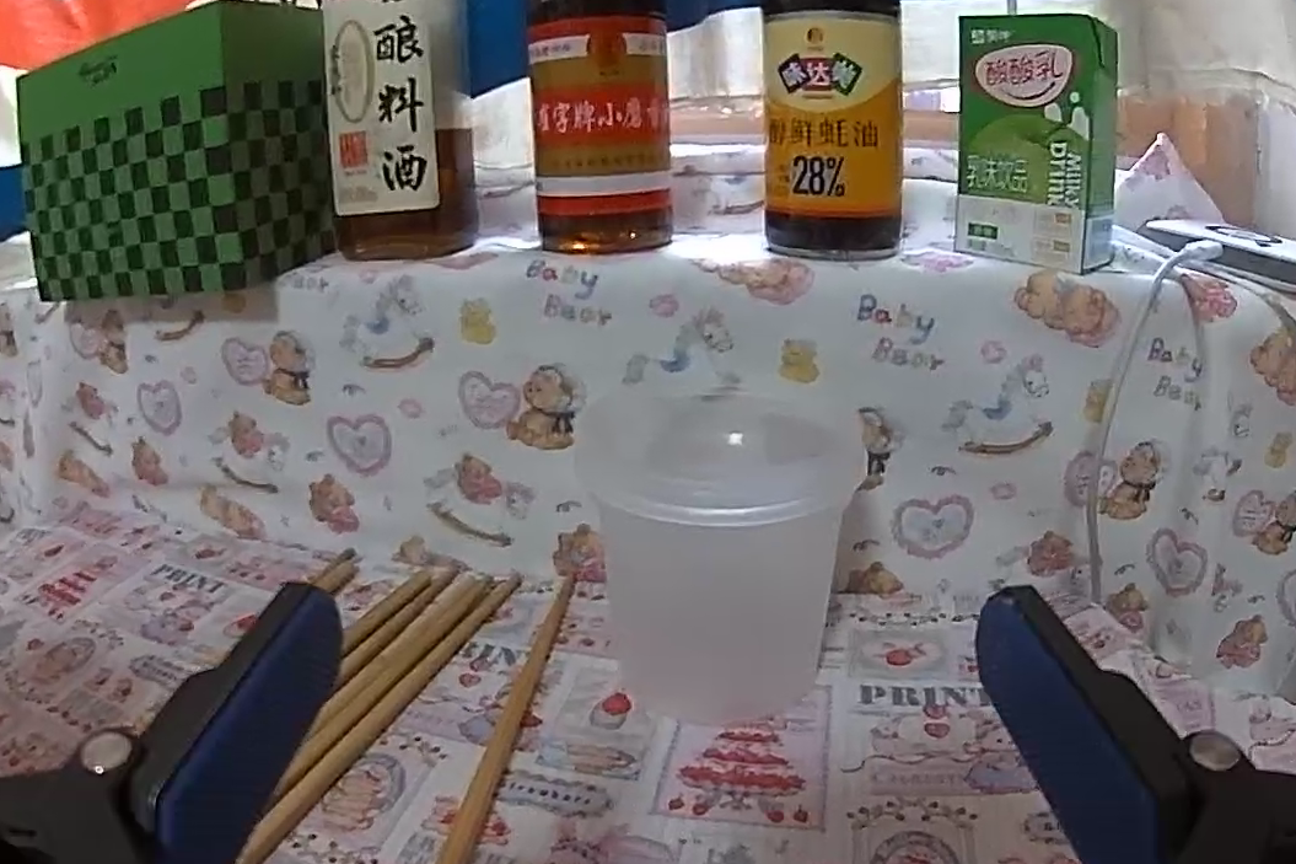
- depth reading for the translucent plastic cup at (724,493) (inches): 8.3
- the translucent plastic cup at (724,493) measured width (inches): 2.9
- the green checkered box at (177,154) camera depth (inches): 11.0
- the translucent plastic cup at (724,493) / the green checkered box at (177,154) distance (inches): 11.0
